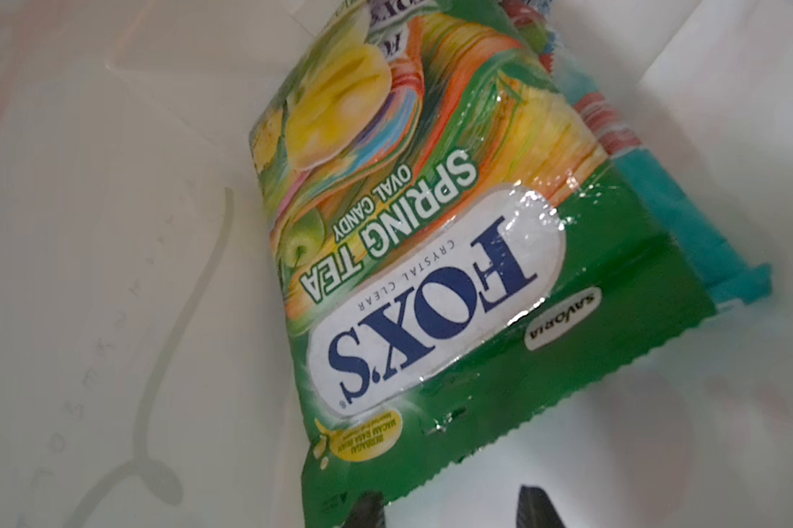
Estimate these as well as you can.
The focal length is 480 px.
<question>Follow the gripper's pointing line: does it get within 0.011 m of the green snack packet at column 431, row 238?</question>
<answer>nope</answer>
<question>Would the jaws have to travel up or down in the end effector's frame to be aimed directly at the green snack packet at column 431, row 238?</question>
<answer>up</answer>
